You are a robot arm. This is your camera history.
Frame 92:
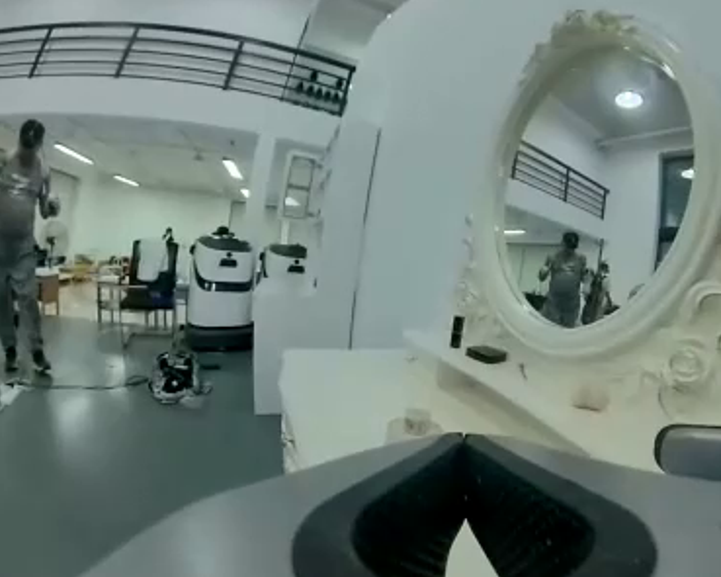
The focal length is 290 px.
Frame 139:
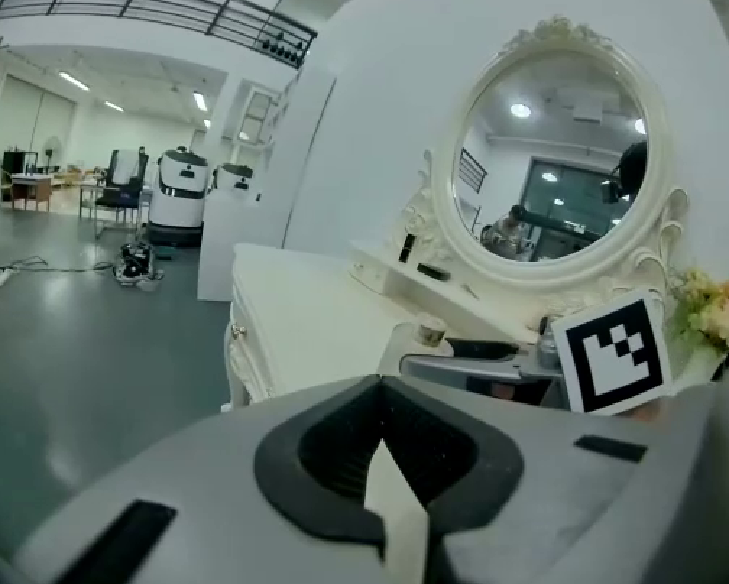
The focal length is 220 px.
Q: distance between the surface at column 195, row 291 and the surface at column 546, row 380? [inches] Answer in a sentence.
Measured point to point, the surface at column 195, row 291 and the surface at column 546, row 380 are 86.4 inches apart.
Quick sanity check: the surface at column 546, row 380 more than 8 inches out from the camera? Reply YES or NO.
NO.
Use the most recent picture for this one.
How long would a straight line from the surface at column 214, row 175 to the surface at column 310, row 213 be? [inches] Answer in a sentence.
The surface at column 214, row 175 and the surface at column 310, row 213 sit about 84.7 inches from each other.
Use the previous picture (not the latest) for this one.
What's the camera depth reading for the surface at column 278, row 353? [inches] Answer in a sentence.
The scene depth at the surface at column 278, row 353 is 77.0 inches.
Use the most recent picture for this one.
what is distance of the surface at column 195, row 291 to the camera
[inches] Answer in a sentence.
The surface at column 195, row 291 lies at roughly 65.2 inches from the camera.
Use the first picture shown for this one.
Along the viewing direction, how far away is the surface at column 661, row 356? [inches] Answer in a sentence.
The surface at column 661, row 356 has a depth from the camera of 9.3 inches.
